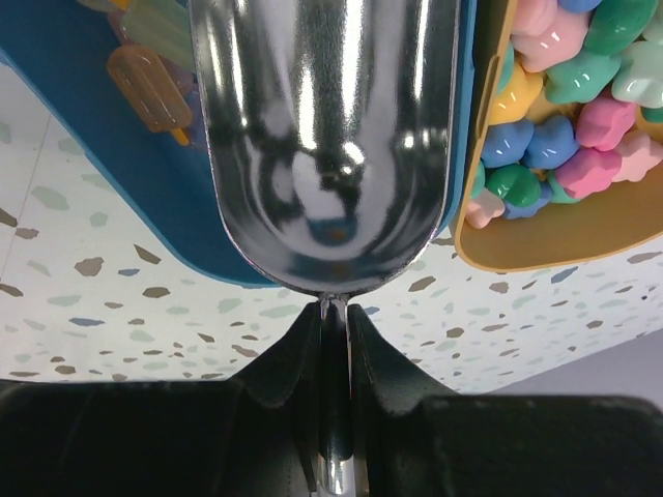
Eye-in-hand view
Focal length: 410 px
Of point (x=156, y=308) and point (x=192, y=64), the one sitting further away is point (x=156, y=308).
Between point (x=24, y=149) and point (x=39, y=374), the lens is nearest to point (x=24, y=149).
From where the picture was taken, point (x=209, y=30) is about 10 cm away.
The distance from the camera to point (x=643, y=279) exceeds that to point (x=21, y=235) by 11 cm.
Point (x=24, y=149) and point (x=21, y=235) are 6 cm apart.
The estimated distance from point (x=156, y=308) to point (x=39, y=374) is 15 cm.
